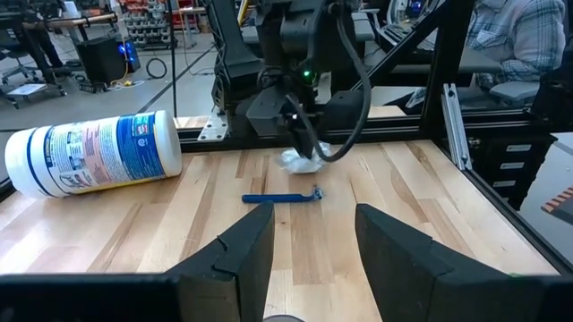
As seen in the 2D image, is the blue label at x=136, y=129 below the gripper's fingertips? no
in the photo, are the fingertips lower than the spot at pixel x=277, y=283 no
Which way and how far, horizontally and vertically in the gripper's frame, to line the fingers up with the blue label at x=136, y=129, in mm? left by 232; down by 40
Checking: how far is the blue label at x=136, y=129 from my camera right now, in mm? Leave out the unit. 418
